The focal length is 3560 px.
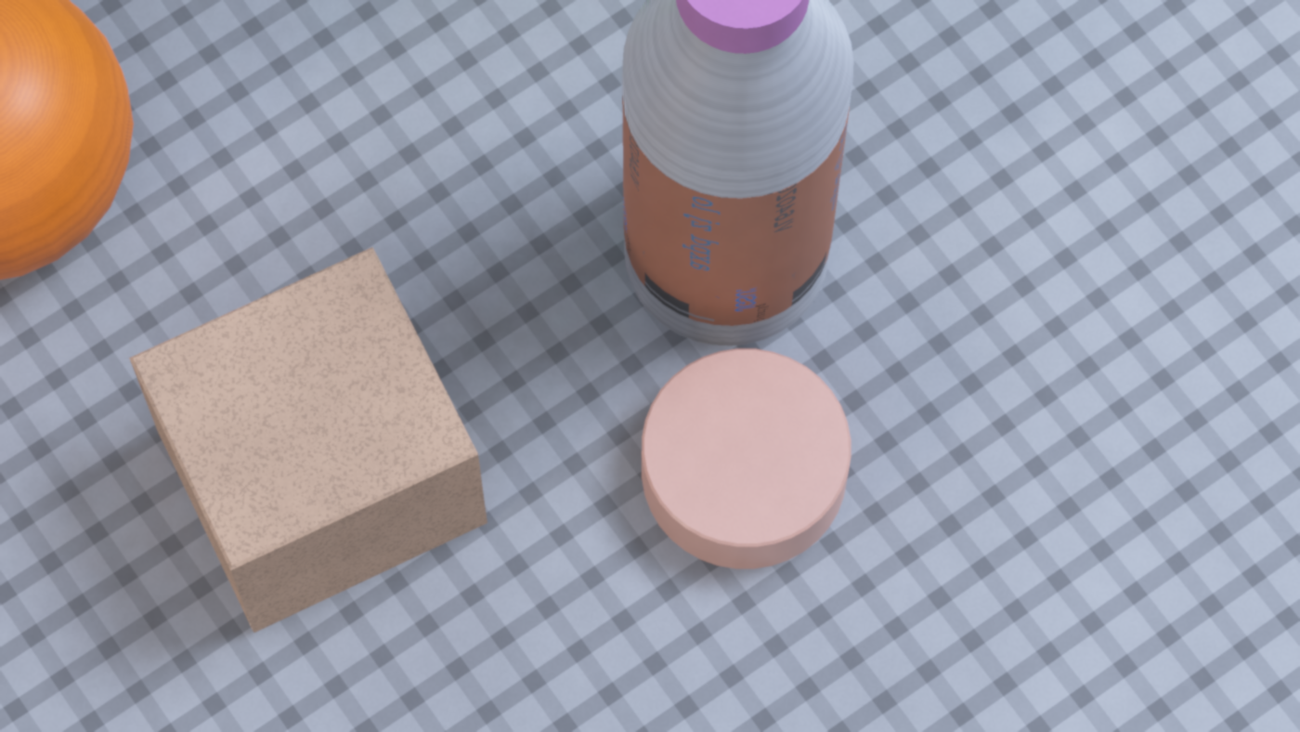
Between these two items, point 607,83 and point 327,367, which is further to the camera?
point 607,83

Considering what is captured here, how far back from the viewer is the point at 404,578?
0.905 metres

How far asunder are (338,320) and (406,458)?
0.129ft

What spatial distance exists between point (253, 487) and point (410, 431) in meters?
0.040

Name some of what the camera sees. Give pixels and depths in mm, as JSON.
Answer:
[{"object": "cylinder", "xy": [745, 458], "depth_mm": 895}]

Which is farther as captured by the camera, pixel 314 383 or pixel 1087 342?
pixel 1087 342

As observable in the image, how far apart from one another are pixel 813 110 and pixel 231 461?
16.6cm

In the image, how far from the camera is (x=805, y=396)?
90.1cm

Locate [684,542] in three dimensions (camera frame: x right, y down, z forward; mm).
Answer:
(9, 45, 901)

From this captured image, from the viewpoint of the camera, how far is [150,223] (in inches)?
36.94

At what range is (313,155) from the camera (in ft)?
3.101

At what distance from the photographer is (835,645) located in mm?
899

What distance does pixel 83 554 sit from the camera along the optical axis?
907 millimetres

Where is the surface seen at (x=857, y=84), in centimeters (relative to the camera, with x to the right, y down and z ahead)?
(5.6, -7.5, 95.3)

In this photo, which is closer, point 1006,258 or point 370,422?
point 370,422

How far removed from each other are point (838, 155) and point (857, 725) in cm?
14.6

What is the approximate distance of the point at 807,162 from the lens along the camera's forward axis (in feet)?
2.715

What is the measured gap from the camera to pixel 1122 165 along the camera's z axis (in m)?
0.945
